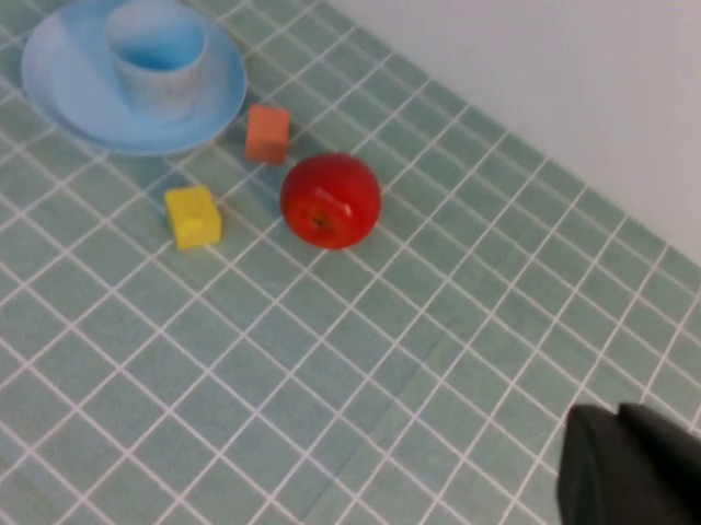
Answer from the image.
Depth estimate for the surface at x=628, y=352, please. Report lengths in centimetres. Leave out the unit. 60
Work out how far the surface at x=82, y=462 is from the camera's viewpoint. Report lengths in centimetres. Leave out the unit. 46
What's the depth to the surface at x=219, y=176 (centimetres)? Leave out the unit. 58
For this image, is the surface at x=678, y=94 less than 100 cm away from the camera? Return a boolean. True
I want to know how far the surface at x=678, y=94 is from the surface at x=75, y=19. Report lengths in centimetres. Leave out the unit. 53
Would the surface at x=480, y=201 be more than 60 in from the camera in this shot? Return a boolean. False
